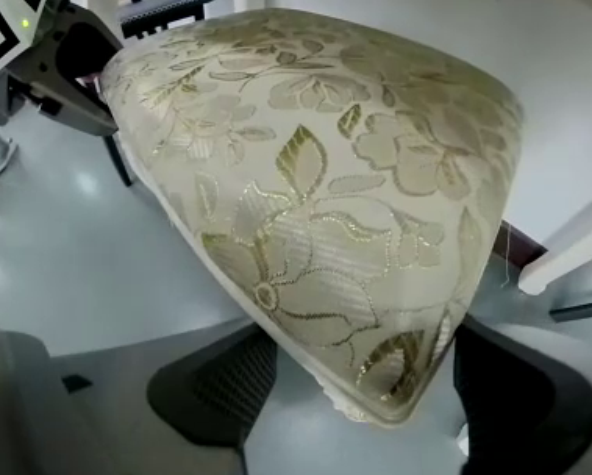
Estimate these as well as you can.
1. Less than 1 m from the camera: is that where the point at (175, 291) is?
Yes
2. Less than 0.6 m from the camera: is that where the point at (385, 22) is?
Yes
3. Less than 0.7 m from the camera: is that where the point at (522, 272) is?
Yes
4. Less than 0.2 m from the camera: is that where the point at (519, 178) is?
No
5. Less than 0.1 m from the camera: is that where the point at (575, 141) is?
No
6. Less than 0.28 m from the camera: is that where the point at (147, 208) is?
No
